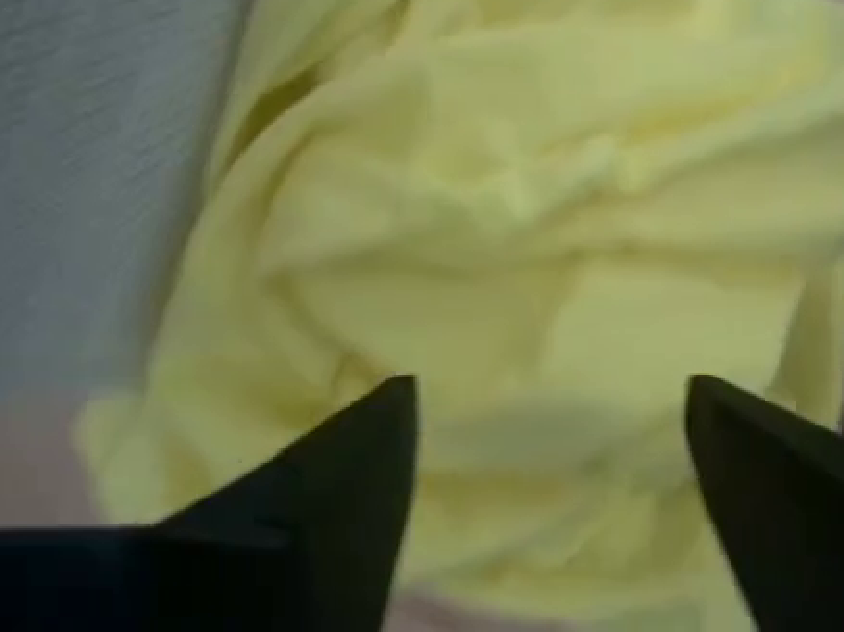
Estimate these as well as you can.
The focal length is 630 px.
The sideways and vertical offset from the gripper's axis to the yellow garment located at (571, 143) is 0.3 in to the right and 1.4 in up.
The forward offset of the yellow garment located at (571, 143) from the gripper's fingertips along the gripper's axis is 2.6 in.
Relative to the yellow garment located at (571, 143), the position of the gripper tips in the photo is lower.
